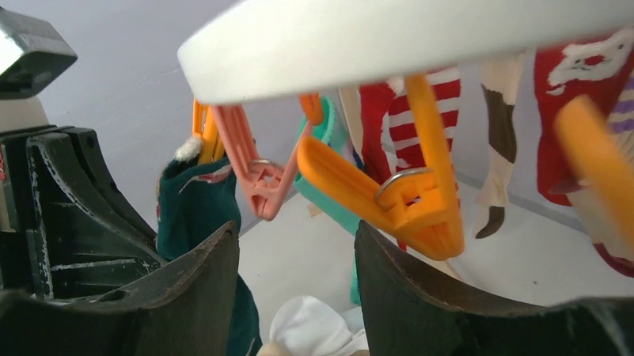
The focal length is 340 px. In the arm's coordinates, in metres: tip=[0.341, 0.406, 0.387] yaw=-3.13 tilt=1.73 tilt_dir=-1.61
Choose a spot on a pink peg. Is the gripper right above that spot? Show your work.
Pink peg: at (252, 169)
Where the gripper would land: below the image
Gap right in the image: about -0.012 m
Gap up in the image: about 0.013 m
Image right, in the arm's axes = (cos(yaw), sin(yaw)) = (cos(-3.13), sin(-3.13)) = (-1.000, -0.012)
Image up, in the arm's axes = (-sin(yaw), cos(yaw)) = (0.012, -1.000)
Move = gap right * image right + gap up * image up = -0.012 * (-1.000, -0.012) + 0.013 * (0.012, -1.000) = (0.012, -0.013) m
Goal = tip + move = (0.341, 0.406) + (0.012, -0.013) = (0.353, 0.393) m
Distance to move = sqrt(0.012^2 + (-0.013)^2) = 0.018 m
Lined up (within 0.02 m)? 0.018 < 0.02, so yes
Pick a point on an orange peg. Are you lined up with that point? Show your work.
Orange peg: at (406, 198)
Where the gripper would land: below the image
Gap right in the image: about 0.044 m
Gap up in the image: about -0.023 m (as if seen from straight overhead; perspective puts the point's pixel above the landing spot)
Image right, in the arm's axes = (cos(yaw), sin(yaw)) = (cos(-3.13), sin(-3.13)) = (-1.000, -0.012)
Image up, in the arm's axes = (-sin(yaw), cos(yaw)) = (0.012, -1.000)
Move = gap right * image right + gap up * image up = 0.044 * (-1.000, -0.012) + (-0.023) * (0.012, -1.000) = (-0.044, 0.022) m
Goal = tip + move = (0.341, 0.406) + (-0.044, 0.022) = (0.297, 0.428) m
Distance to move = sqrt((-0.044)^2 + 0.022^2) = 0.049 m
Lined up (within 0.02 m)? 0.049 >= 0.02, so no
